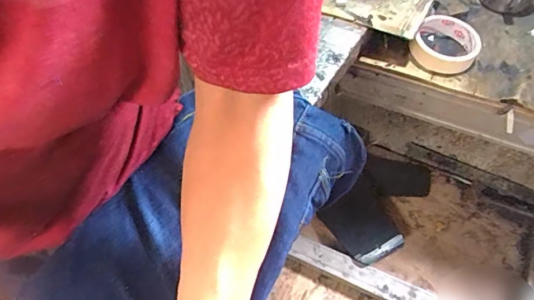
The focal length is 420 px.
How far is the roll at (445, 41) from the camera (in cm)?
56.8
